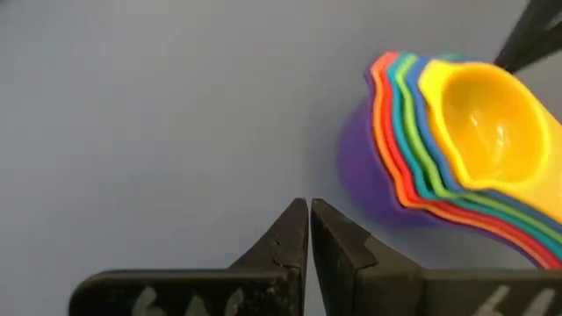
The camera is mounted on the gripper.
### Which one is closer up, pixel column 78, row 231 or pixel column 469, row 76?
Pixel column 469, row 76

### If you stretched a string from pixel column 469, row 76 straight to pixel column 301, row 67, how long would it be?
10.1 cm

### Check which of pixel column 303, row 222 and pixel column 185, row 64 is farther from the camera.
Pixel column 185, row 64

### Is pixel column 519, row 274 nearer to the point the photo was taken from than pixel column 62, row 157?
Yes

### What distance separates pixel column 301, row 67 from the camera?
18.8 cm

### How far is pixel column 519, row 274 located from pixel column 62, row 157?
18.1 cm

